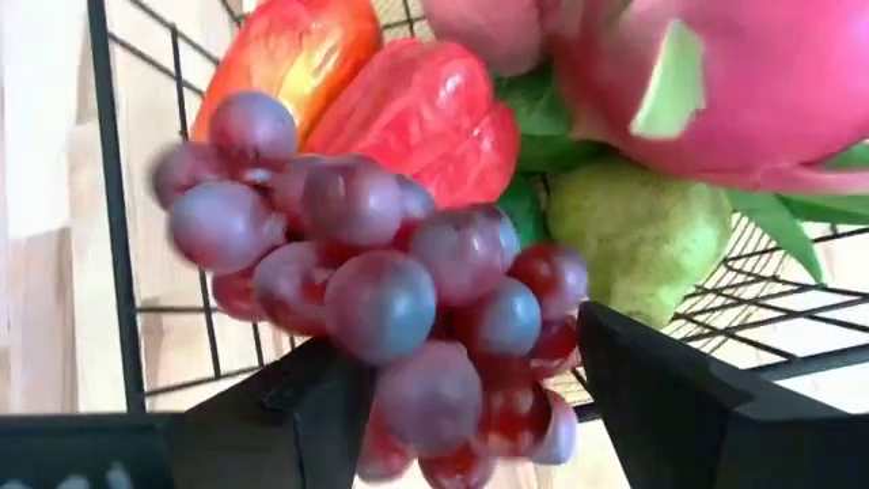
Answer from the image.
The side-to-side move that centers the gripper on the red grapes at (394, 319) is 0.7 in left.
